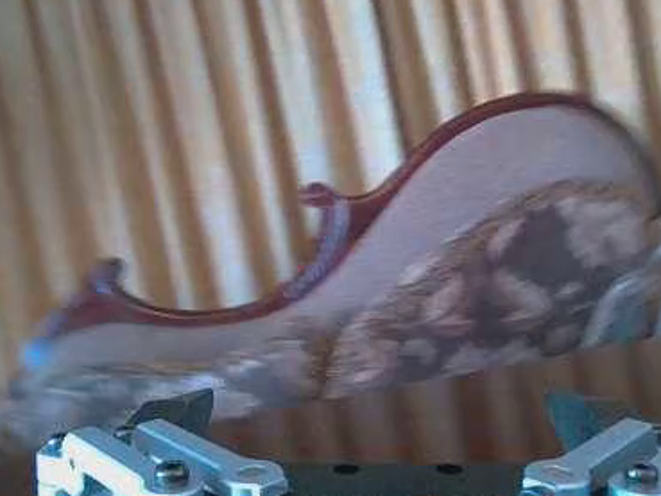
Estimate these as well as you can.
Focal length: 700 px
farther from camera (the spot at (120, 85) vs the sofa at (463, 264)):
the spot at (120, 85)
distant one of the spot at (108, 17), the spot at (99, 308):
the spot at (108, 17)
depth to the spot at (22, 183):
2.33 meters
